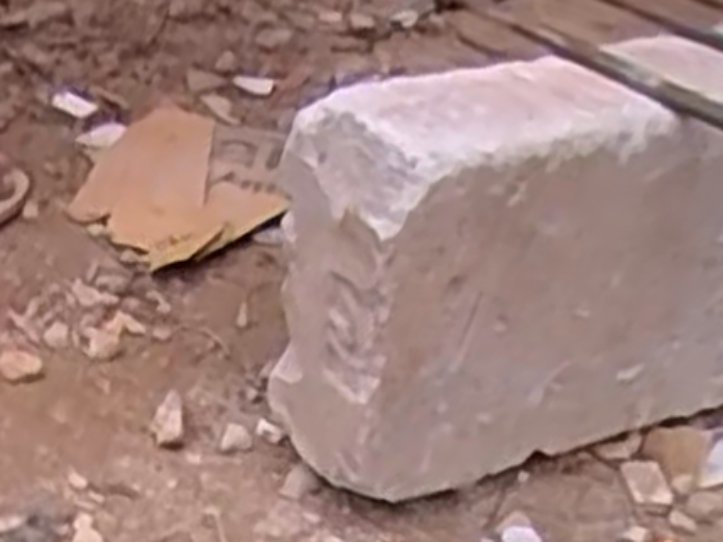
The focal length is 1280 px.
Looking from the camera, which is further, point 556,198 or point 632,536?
point 632,536

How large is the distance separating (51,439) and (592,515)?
1.024ft

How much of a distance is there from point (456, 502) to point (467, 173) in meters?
0.206

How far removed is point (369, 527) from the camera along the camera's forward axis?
0.701 m

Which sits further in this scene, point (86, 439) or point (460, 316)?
point (86, 439)

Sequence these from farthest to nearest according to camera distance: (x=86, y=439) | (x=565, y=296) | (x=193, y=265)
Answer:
(x=193, y=265)
(x=86, y=439)
(x=565, y=296)

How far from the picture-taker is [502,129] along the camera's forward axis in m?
0.631

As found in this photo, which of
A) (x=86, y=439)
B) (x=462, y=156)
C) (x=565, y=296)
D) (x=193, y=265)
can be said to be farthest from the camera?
(x=193, y=265)

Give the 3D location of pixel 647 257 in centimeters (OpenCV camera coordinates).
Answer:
(14.7, -0.7, 69.9)

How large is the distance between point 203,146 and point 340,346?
0.439 meters

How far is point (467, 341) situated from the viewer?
0.658 metres

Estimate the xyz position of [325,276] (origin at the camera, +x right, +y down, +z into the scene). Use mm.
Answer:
(-19, 3, 653)

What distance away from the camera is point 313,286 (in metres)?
0.664

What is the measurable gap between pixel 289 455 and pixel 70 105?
524 mm

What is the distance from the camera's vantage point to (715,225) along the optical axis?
0.710 m

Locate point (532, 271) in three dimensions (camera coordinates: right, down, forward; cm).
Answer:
(8.4, 0.0, 65.8)

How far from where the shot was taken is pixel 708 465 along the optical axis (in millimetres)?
763

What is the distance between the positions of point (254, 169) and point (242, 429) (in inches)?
11.91

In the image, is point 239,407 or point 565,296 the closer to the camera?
point 565,296

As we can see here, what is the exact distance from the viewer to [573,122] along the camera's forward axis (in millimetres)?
645

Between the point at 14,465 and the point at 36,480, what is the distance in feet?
0.079

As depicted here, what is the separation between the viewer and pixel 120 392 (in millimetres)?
789

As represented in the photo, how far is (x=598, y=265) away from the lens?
68.0cm
